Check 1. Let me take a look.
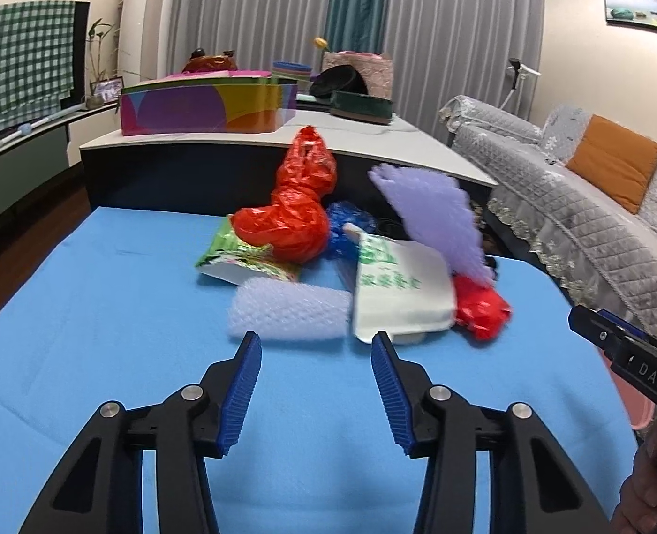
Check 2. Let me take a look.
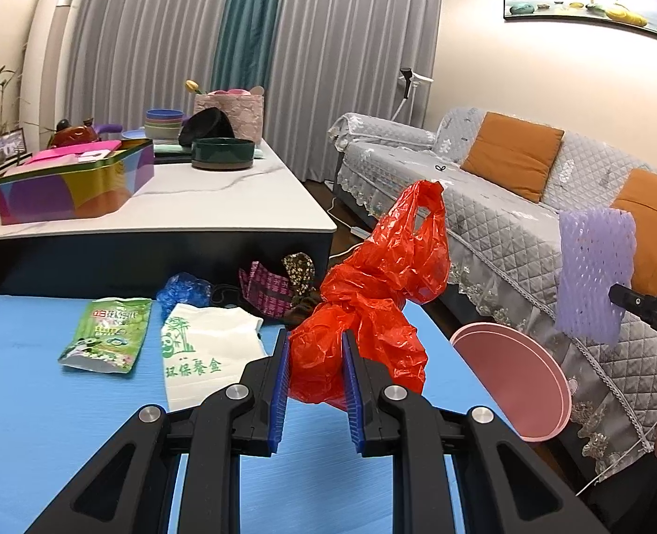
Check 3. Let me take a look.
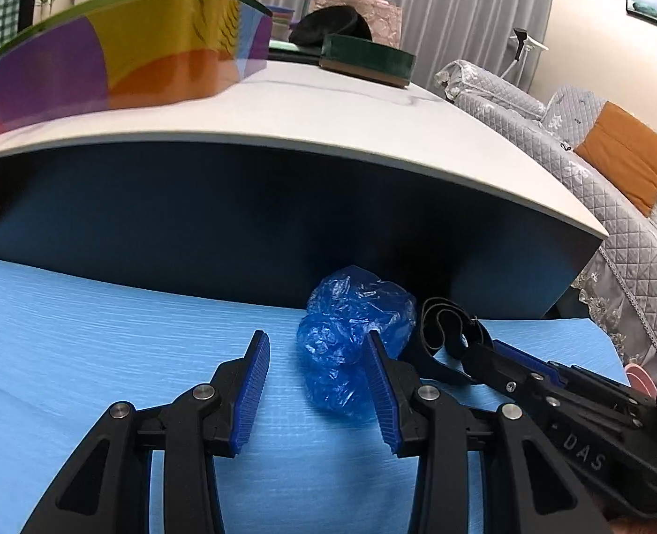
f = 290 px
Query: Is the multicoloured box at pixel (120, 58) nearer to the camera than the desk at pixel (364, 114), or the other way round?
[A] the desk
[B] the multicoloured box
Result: B
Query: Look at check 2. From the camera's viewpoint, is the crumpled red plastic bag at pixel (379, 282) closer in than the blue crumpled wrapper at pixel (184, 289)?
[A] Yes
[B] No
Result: A
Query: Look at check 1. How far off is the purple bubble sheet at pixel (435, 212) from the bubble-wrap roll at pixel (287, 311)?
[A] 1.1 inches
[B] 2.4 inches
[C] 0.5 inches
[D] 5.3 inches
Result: D
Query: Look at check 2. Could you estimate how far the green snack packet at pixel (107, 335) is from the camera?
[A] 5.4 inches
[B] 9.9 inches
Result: B
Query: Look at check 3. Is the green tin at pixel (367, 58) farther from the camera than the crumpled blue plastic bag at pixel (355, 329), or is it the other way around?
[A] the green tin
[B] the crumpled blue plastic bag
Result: A
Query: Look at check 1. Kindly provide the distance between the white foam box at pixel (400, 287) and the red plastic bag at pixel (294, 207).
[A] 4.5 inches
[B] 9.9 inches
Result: A
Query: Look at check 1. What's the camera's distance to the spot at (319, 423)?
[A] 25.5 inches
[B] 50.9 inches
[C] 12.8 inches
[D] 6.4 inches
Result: D
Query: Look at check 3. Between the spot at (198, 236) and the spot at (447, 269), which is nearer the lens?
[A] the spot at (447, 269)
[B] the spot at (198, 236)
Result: B
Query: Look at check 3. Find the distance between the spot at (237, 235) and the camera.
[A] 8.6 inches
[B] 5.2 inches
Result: B
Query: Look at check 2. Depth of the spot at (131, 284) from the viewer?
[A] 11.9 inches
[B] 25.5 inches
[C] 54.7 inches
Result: A
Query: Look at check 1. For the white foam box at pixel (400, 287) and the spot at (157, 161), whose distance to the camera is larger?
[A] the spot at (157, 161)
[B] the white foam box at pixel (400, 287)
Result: A
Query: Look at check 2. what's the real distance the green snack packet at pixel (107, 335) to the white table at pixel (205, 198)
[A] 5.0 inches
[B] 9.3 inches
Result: B
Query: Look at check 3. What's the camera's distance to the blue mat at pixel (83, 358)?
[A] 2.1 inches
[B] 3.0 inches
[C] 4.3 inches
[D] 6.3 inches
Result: C
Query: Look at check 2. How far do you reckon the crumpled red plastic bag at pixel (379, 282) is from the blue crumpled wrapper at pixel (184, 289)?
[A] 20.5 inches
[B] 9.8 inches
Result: B
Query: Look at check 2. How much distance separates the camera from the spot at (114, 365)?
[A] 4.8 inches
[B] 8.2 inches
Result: B
